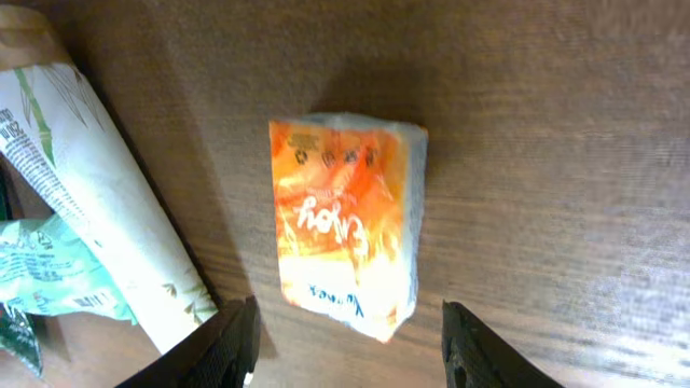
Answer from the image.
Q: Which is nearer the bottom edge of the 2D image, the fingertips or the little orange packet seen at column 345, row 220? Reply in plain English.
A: The fingertips are nearer the bottom of the 2D image than the little orange packet seen at column 345, row 220.
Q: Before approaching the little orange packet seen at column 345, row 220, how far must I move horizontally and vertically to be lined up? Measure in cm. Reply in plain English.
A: Shift 0.1 cm right and 1.7 cm up.
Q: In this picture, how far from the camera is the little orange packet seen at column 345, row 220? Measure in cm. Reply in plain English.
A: Maybe 11.1 cm.
